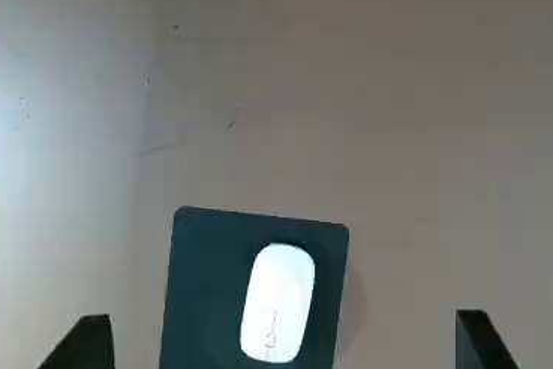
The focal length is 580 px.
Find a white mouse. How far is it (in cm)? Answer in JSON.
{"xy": [283, 267], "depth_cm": 51.7}
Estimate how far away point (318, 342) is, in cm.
55.0
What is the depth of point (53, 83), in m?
0.53
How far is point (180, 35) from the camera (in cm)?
52.6
